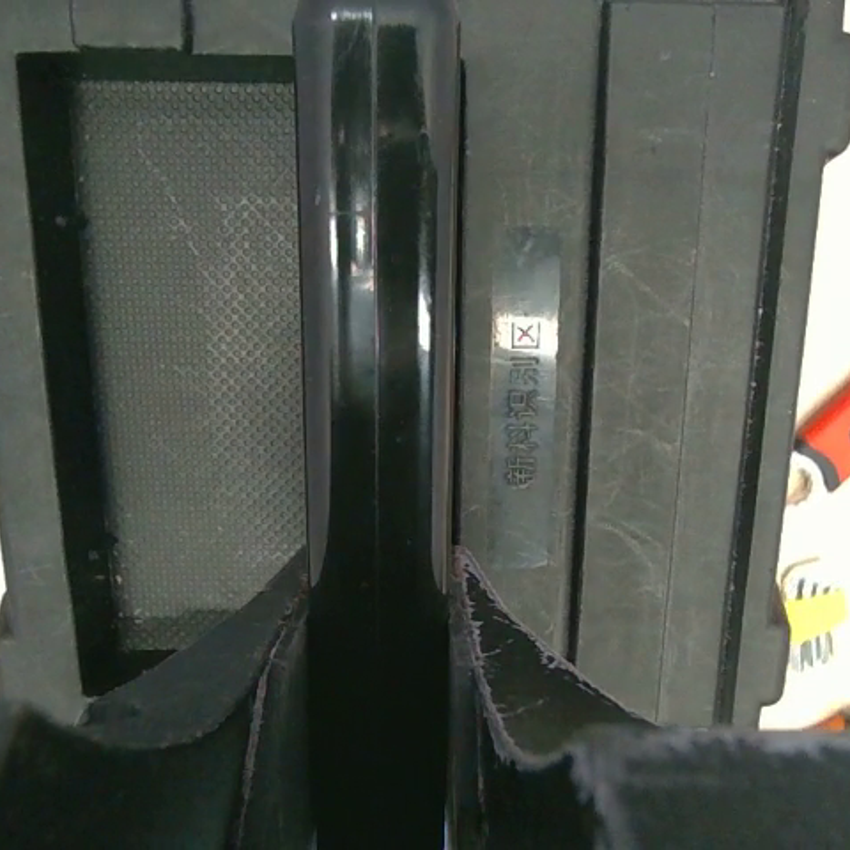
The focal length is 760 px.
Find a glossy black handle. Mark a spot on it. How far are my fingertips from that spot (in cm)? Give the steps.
Where the fingertips would meet: pixel (390, 557), depth ≈ 14.8 cm
Glossy black handle: pixel (374, 48), depth ≈ 8.9 cm
Forward = object depth - fingertip depth = 8.9 - 14.8 = -5.9 cm
Right of the fingertips ≈ 0.1 cm
Down from the fingertips ≈ -7.0 cm
Distance = √(forward² + right² + down²) = √((-5.9)² + 0.1² + (-7.0)²) = 9.2 cm
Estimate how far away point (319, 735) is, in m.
0.106
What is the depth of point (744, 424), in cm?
16.1
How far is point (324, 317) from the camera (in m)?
0.095
